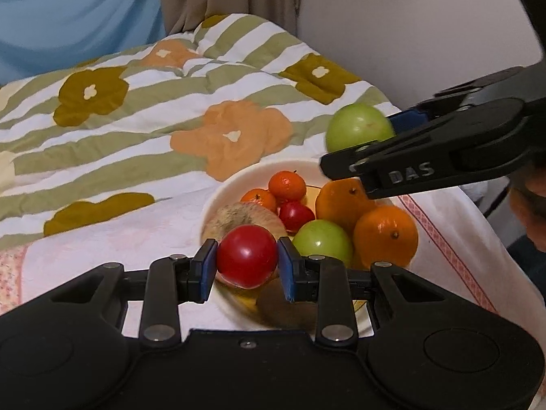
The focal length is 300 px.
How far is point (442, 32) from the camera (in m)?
0.70
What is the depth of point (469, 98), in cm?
13.5
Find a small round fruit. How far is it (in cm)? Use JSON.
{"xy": [248, 261], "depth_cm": 14.0}
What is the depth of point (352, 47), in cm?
109.7
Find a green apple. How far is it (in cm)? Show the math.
Location: (321, 242)
Endpoints: (296, 233), (352, 247)
Span in the image = sqrt((352 - 296)**2 + (247 - 233)**2) = 58 px
True span ~ 5.0 cm
Distance = focal length * true span / span in the image = 300 * 5.0 / 58 = 25.9 cm
